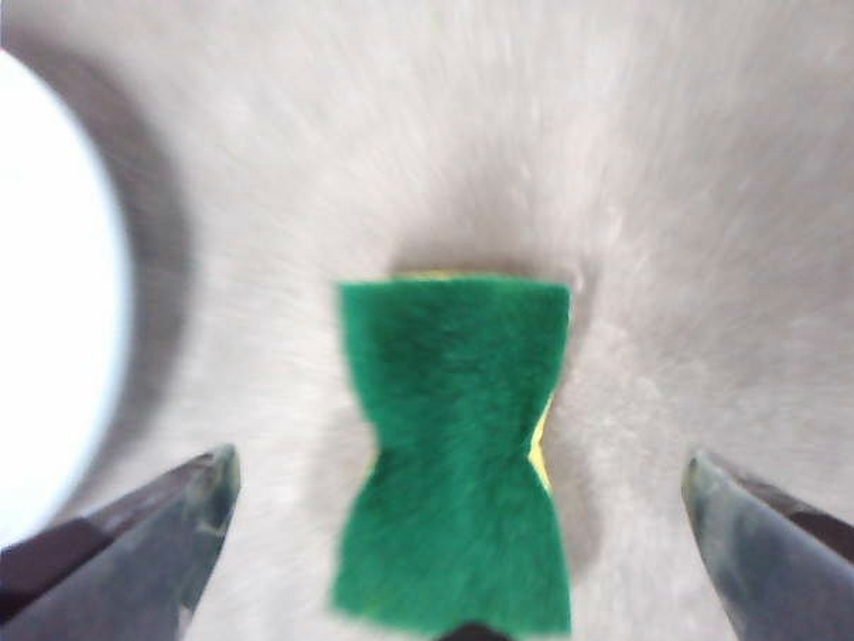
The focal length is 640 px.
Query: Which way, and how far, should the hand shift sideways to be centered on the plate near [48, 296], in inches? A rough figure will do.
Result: left 6
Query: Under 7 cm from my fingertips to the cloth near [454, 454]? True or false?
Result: true
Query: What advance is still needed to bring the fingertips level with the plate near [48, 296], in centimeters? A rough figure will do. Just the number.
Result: 9
